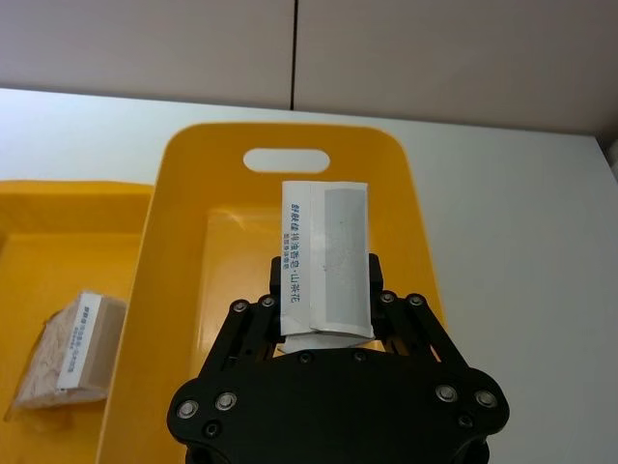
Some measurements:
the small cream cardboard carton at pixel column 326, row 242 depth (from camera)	15.2 centimetres
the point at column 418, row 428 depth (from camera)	10.1 centimetres
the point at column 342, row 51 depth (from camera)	44.3 centimetres
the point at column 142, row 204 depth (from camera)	34.0 centimetres
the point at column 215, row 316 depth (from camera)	35.2 centimetres
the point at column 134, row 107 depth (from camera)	51.3 centimetres
